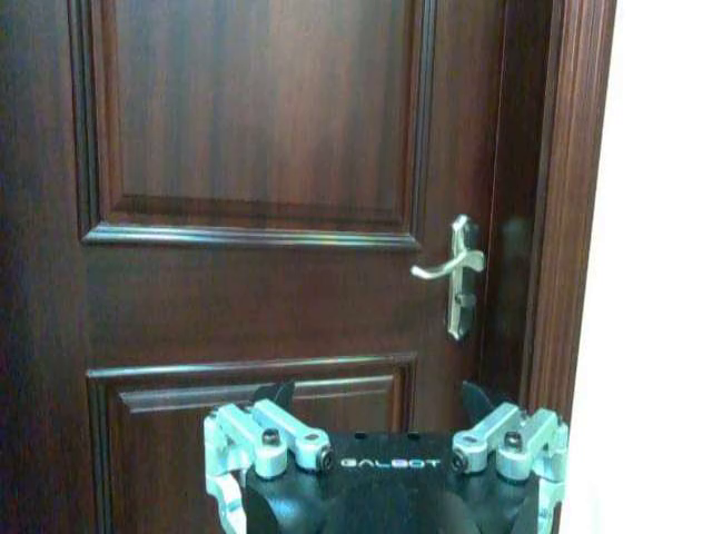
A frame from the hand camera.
Depth estimate for the door handle at pixel (452, 268), please. I need it in m.

0.51 m.

What's the camera's distance to the point at (355, 161)? I need it in m.

0.50 m.

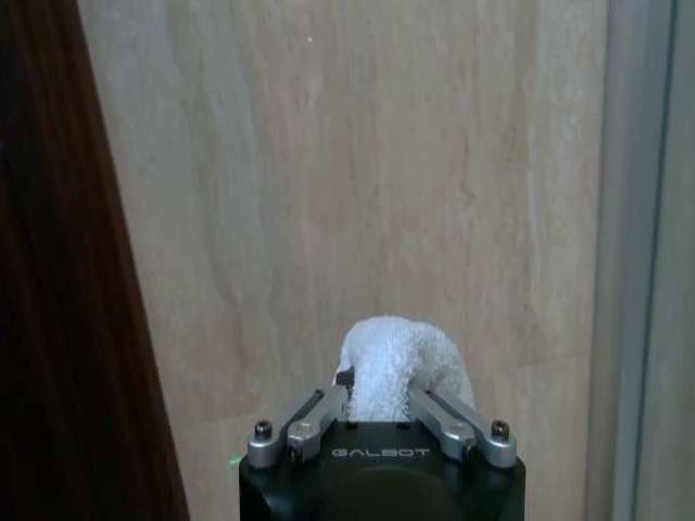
Depth estimate for the point at (565, 341), please. I need it in m.

0.35 m.

What's the camera's distance to the point at (199, 88)? I need it in m.

0.31 m.

